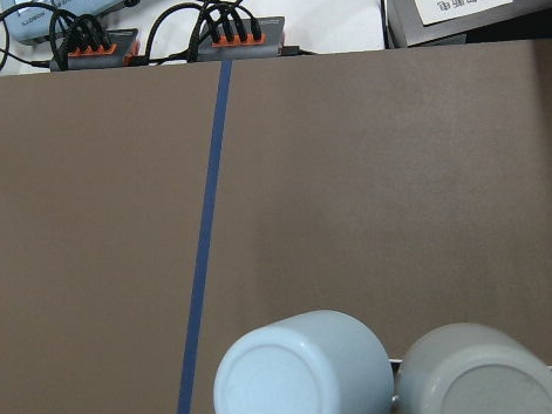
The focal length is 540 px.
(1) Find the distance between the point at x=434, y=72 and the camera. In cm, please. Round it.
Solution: 44
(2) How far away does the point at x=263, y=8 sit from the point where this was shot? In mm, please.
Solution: 619
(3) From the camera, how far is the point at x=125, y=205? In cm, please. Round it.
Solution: 45
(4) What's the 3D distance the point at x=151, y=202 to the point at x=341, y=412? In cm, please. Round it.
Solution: 28
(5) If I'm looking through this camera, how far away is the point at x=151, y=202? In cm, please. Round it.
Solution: 45
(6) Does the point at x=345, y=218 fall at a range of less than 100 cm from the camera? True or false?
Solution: True.
